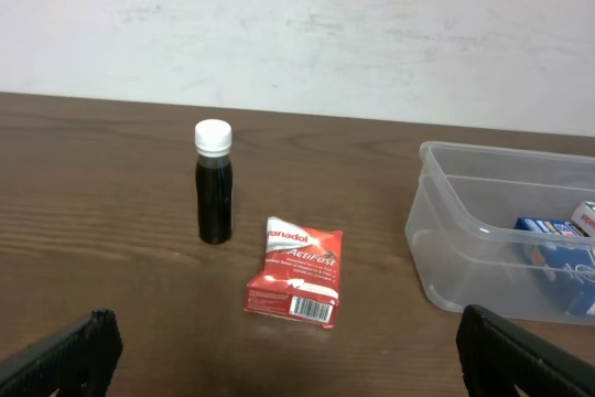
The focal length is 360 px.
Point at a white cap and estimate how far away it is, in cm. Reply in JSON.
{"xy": [213, 130], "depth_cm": 28.4}
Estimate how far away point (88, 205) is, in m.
0.370
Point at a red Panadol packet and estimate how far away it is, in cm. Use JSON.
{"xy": [293, 290], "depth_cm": 26.6}
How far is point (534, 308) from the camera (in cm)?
28.4
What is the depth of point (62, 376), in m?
0.073
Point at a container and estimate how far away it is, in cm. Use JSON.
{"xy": [487, 185], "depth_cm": 33.5}
